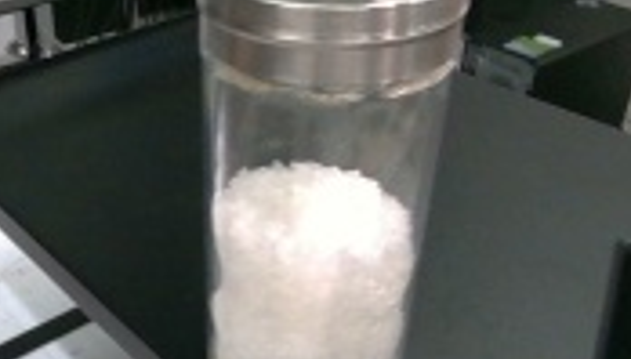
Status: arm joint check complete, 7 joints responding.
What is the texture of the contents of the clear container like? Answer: The contents look coarse and grainy, like small crystals.
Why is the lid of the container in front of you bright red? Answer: It isn't red; it's silver.
I need the actual distance from the spot at pixel (585, 77) to the salt shaker @ (324, 179), not the on-screen one. I need it in inches. Answer: About 66.1 inches
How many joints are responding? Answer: 7 joints
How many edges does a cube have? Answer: 12 edges
What depth would a depth sensor at the camera report for the salt shaker @ (324, 179) (inches)? Answer: About 5.8 inches
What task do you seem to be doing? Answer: Possibly approaching a shaker on a table
